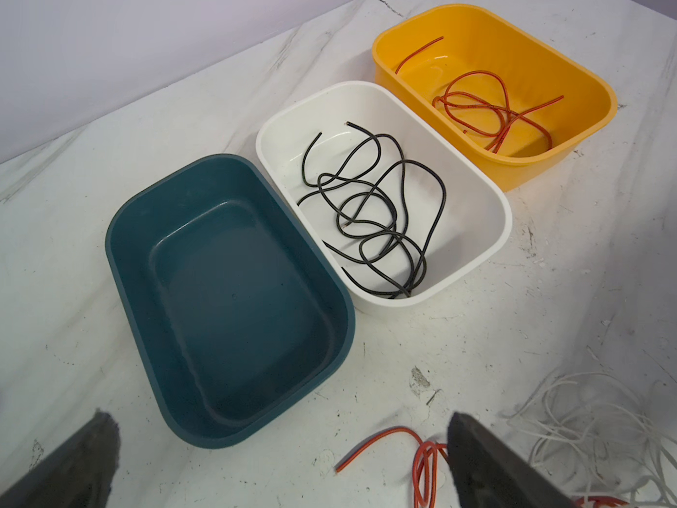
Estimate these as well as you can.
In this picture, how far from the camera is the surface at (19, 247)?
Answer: 35.1 centimeters
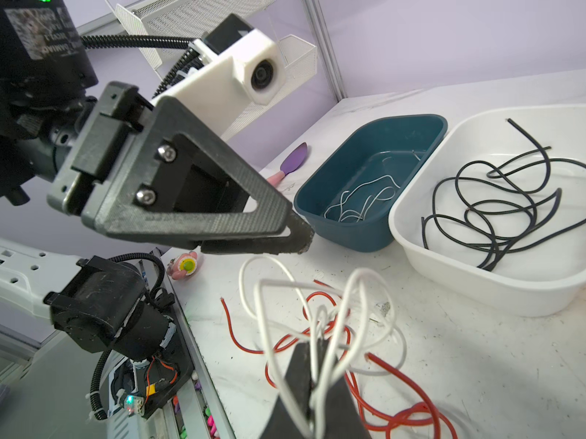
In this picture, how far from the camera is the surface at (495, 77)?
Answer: 49.2 centimeters
